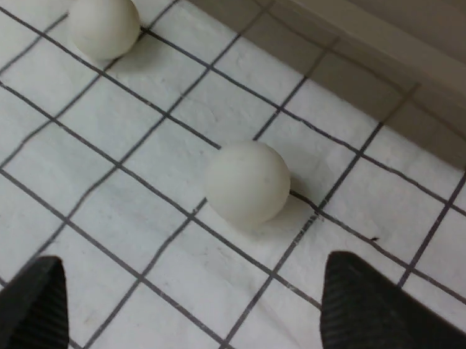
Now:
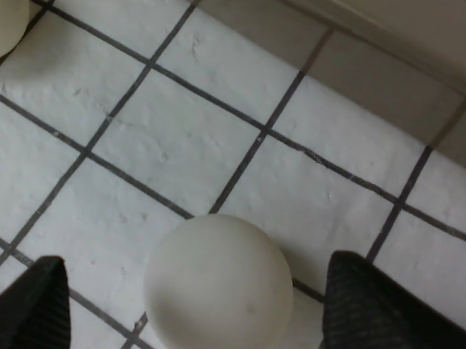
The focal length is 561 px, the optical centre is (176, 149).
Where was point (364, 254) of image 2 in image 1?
[336, 180]
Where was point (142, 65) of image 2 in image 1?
[204, 68]
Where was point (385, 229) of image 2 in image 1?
[350, 167]
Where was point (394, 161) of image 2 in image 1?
[358, 130]
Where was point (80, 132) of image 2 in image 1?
[164, 103]
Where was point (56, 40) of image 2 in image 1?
[151, 50]
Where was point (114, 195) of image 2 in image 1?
[184, 139]
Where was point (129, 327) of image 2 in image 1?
[189, 211]
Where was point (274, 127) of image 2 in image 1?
[286, 107]
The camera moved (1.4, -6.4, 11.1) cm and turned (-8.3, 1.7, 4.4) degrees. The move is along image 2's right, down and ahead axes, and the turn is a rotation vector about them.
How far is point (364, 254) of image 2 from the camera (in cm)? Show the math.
Match in image 1: (336, 180)
Lens distortion: small
With the camera's turn undone = (336, 180) rotated by (8.3, -1.7, -4.4) degrees = (318, 87)
Shift in y = 87 - 254 = -167 px
Pixels from centre = 87 - 149 = -62 px
Depth = (focal length * move down - pixels from centre * move ahead) / shift = (561 * (-6.4) - (-62) * 11.1) / (-167) = (-3590.4 - (-688.2)) / (-167) = -2902.2 / (-167) = 17.4 cm
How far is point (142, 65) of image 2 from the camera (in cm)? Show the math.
Match in image 1: (204, 68)
Lens distortion: small
With the camera's turn undone = (204, 68) rotated by (8.3, -1.7, -4.4) degrees = (178, -19)
Shift in y = -19 - 65 = -84 px
Pixels from centre = -19 - 149 = -168 px
Depth = (focal length * move down - pixels from centre * move ahead) / shift = (561 * (-6.4) - (-168) * 11.1) / (-84) = (-3590.4 - (-1864.8)) / (-84) = -1725.6 / (-84) = 20.5 cm
